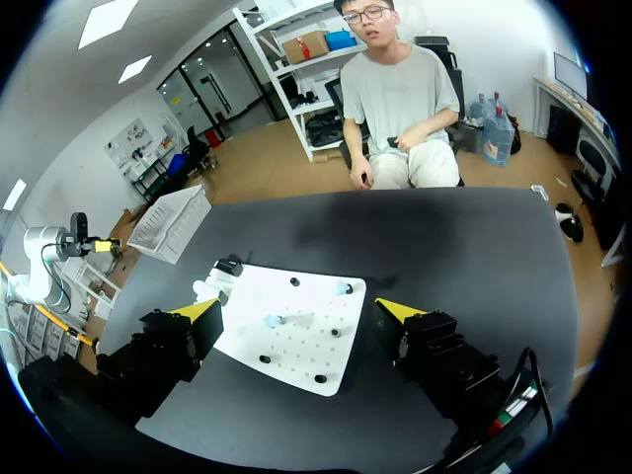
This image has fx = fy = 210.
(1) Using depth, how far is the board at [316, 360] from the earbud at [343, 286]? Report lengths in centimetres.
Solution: roughly 10.5 centimetres
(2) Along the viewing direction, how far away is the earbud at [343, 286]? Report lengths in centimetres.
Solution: Roughly 27.1 centimetres from the viewpoint.
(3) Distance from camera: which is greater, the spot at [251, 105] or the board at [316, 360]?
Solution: The spot at [251, 105] is more distant.
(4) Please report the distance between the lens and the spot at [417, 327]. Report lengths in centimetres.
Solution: Somewhere near 6.4 centimetres.
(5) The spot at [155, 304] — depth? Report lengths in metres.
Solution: Its depth is about 0.410 metres.
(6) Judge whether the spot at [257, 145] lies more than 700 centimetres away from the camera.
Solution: no
